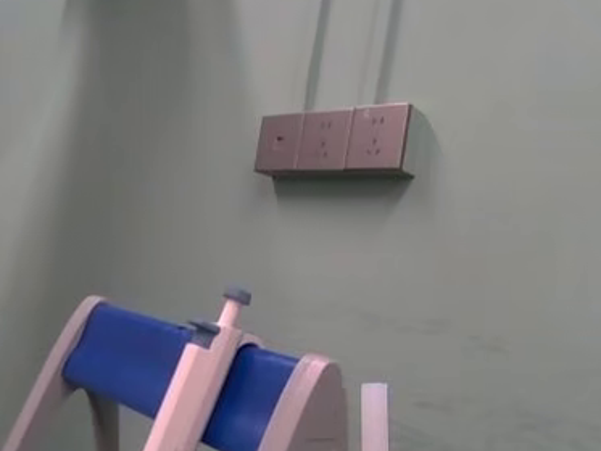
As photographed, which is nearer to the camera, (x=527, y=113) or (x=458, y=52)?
(x=527, y=113)

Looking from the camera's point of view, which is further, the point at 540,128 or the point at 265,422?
the point at 540,128

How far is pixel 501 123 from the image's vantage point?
0.757 metres

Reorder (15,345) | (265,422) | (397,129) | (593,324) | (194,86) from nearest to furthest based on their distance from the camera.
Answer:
1. (265,422)
2. (593,324)
3. (397,129)
4. (194,86)
5. (15,345)

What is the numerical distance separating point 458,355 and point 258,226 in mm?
393

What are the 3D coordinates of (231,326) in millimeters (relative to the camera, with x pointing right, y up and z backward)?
(-44, -65, -407)

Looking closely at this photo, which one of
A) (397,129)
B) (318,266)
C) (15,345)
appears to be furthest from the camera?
(15,345)

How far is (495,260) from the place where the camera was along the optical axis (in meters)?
0.723

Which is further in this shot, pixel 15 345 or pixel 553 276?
pixel 15 345

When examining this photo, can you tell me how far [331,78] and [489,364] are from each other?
1.593 ft

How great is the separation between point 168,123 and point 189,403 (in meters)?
0.889

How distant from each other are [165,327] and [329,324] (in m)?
0.405

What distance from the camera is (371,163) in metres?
0.827

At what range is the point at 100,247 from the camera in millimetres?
1276

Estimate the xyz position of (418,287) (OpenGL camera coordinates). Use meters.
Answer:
(0.147, -0.078, -0.781)

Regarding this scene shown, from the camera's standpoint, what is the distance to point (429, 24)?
859mm

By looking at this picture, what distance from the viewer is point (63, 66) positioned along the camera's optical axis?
153.2cm

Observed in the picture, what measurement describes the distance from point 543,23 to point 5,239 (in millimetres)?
1309

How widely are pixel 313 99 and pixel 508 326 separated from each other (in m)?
0.462

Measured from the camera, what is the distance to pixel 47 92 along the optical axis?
1562 millimetres

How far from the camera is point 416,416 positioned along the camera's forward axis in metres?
0.744

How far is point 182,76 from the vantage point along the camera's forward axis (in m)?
1.209

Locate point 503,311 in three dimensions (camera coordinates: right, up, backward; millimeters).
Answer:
(230, -98, -703)
